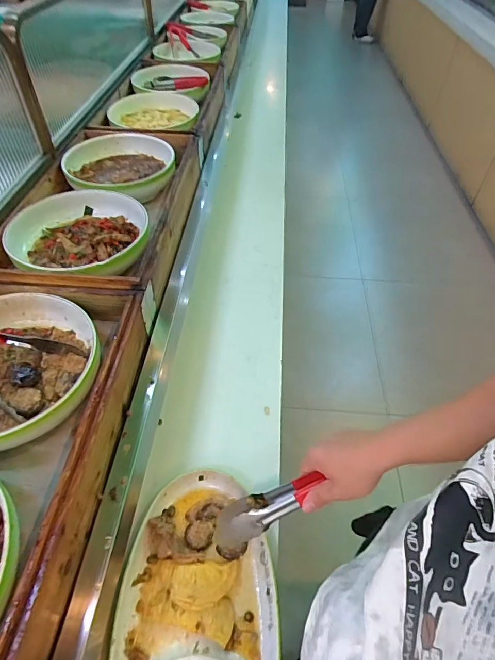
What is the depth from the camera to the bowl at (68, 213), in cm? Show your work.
Opposite edges: (2, 233), (148, 232)
Physical span across the view ≈ 26.0 cm
Span in the image = √((148 − 2)² + (233 − 232)²) = 146 px
Focal length ≈ 400 px
Distance = focal length × physical span / span in the image = 400 × 26.0 / 146 = 71.2 cm
